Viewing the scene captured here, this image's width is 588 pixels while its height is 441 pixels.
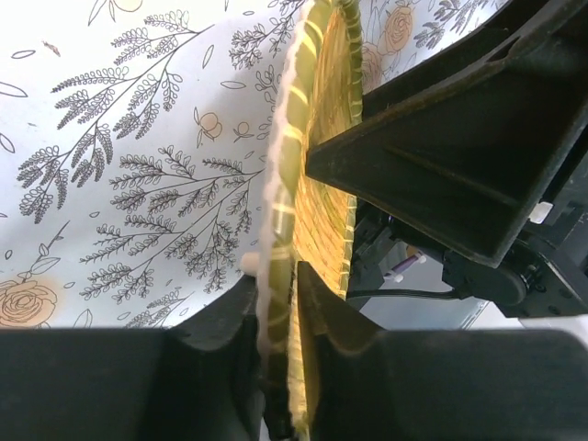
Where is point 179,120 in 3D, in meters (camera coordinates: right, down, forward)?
(-0.050, -0.048, 0.167)

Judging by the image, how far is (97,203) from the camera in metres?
0.161

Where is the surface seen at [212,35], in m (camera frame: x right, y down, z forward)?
(-0.033, -0.084, 0.159)

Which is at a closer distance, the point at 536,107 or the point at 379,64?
the point at 536,107

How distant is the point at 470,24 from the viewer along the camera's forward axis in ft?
0.896

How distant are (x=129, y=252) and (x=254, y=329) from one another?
4.77 inches

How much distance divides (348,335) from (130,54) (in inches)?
5.37

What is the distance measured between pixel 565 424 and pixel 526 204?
9.5cm

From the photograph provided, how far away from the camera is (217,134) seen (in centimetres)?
18.3

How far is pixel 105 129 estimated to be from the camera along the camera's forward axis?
5.87 inches

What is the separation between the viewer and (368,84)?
0.234 m

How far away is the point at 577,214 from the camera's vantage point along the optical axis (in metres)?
0.217

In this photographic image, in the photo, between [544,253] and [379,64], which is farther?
[379,64]

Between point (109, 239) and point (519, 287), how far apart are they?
234 millimetres

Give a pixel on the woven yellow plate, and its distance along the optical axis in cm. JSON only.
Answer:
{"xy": [326, 220], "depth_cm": 18.8}

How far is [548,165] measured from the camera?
100 mm

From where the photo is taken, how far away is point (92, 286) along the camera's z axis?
6.94 inches

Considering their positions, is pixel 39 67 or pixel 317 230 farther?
pixel 317 230
